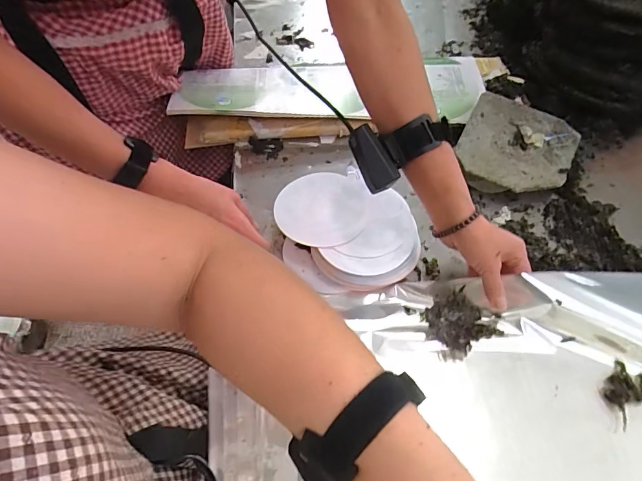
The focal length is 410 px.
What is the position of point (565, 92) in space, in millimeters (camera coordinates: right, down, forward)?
(375, -228, 633)

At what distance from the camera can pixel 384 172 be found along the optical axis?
0.432 meters

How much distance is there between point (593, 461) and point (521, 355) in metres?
0.113

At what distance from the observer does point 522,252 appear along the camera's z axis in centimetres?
43.8

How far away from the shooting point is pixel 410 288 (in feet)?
1.596

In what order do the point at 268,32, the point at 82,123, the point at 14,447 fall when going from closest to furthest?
the point at 14,447
the point at 82,123
the point at 268,32

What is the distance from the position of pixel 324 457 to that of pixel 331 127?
491mm

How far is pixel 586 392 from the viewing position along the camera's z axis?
432mm

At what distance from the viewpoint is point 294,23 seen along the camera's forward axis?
0.804m

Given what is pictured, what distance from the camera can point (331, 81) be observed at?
0.720 m

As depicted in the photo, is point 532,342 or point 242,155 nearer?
point 532,342

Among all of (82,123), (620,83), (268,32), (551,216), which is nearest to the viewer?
(82,123)

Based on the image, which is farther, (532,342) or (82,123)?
(532,342)

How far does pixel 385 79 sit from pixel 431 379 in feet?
1.091

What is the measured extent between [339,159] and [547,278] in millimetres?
321

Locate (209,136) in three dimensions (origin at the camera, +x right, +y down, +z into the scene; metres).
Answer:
(-0.167, -0.155, 0.615)

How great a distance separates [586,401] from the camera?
1.407ft

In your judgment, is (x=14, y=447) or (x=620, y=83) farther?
(x=620, y=83)

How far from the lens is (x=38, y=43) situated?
433 millimetres

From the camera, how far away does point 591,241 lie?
53.5 cm

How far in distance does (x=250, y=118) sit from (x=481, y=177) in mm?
341

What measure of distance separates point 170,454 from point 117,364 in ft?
0.368

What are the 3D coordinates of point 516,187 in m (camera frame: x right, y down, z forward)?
(0.264, -0.071, 0.557)
